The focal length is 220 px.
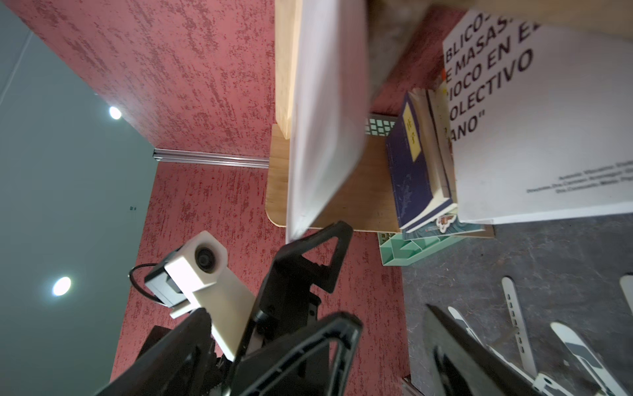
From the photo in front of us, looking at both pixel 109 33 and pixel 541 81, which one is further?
pixel 109 33

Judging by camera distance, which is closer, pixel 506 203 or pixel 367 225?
pixel 506 203

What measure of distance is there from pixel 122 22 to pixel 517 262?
84.8 centimetres

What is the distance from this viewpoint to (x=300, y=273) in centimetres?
22.8

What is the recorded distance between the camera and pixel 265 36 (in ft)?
1.412

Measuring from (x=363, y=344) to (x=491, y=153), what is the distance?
80.3 centimetres

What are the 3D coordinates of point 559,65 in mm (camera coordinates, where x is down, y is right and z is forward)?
(-88, 181, 161)

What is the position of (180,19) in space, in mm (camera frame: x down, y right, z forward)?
(-293, -237, 397)

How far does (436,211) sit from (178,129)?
2.507 ft

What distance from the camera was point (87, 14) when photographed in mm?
387

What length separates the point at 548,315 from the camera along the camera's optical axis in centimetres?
37.4

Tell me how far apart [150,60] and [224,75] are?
0.151m

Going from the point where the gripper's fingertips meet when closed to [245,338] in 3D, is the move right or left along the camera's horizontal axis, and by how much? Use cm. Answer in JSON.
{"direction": "left", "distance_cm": 5.4}

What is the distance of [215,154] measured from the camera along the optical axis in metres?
0.879

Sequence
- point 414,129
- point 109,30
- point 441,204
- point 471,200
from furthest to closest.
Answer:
1. point 109,30
2. point 414,129
3. point 441,204
4. point 471,200

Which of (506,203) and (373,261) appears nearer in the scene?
(506,203)

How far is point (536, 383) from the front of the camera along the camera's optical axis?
330 millimetres

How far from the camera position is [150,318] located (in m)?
0.716

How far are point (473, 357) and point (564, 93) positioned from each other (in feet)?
0.644

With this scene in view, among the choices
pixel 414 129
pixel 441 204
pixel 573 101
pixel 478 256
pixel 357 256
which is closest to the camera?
pixel 573 101

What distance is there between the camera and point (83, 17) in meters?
0.392

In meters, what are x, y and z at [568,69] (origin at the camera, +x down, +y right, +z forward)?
(-0.082, 0.180, 0.155)

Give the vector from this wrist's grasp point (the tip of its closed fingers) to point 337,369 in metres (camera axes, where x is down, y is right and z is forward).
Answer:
(0.044, 0.014, 0.033)

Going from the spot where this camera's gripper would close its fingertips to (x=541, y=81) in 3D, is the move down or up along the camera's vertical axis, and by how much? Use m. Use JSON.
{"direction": "up", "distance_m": 0.133}

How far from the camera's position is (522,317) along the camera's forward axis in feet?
1.352

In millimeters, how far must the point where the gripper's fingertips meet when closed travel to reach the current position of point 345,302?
818

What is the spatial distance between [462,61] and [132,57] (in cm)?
60.7
